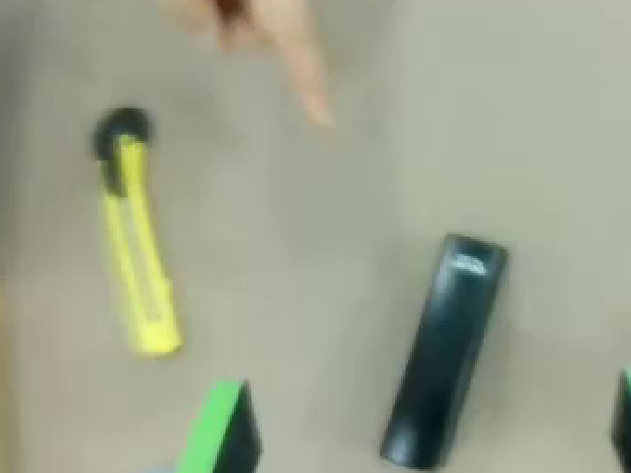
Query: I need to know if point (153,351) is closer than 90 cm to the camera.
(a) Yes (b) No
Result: a
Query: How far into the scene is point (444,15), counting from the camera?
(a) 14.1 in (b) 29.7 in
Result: a
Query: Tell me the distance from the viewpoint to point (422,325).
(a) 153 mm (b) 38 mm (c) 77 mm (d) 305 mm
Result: d
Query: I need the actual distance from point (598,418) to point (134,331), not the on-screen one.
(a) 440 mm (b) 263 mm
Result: b
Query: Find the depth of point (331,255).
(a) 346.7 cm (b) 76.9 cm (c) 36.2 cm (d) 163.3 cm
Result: c
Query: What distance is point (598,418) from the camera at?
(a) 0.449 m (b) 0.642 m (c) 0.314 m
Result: c
